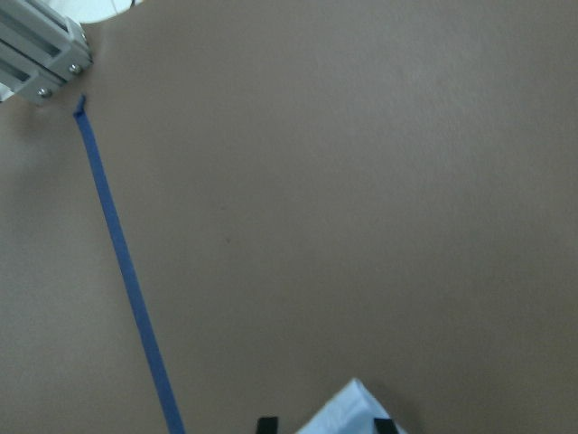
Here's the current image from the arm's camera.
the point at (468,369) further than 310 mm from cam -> no
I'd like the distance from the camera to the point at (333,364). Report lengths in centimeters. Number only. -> 22.0
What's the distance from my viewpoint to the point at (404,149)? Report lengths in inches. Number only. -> 9.2
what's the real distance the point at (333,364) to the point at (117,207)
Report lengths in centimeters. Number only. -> 18.5
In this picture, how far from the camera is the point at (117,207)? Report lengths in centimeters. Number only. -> 29.7
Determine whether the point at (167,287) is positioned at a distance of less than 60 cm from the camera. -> yes
